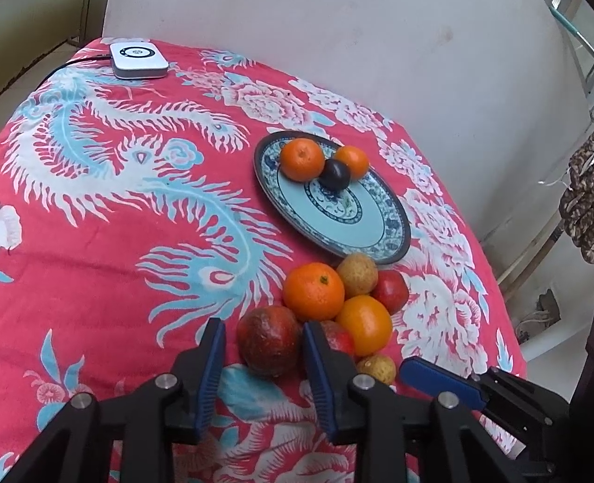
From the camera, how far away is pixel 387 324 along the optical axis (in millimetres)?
151

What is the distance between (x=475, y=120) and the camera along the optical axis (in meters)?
0.53

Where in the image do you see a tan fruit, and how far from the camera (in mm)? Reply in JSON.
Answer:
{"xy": [357, 269], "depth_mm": 159}

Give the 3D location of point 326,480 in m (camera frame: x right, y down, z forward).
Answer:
(0.020, 0.119, 0.106)

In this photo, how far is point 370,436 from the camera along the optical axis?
2.20 inches

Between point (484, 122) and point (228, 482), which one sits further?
point (484, 122)

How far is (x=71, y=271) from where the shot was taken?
4.25 inches

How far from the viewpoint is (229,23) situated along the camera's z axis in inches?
12.11

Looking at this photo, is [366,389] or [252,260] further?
[252,260]

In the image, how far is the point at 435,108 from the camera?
49.4 cm

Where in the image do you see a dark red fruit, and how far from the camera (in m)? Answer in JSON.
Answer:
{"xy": [269, 346], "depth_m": 0.116}

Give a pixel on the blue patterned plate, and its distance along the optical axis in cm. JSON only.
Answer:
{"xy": [367, 238], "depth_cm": 22.4}

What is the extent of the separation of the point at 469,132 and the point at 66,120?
732 millimetres

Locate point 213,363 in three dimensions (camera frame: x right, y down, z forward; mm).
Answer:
(-27, 41, 87)

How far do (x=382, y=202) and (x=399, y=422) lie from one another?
22.9 centimetres

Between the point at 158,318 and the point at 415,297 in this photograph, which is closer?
the point at 158,318

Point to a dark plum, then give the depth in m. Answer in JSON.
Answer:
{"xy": [334, 175], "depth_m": 0.228}

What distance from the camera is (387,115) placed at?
494 mm

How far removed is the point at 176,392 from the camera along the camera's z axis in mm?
68

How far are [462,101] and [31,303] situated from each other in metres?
0.70

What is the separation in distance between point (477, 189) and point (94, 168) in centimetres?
91.6
